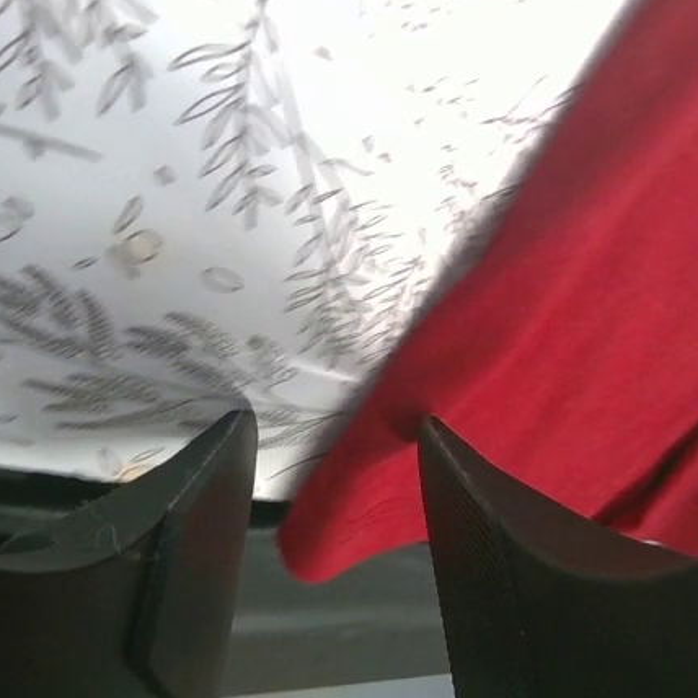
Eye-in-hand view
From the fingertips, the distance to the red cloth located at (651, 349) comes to 9.0 cm.
